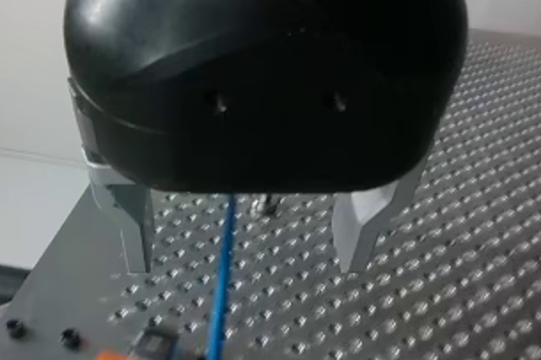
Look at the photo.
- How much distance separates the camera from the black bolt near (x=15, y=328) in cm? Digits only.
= 28.6
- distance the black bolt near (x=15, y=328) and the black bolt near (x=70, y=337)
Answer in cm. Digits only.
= 2.9
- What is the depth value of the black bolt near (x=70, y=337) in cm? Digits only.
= 29.0
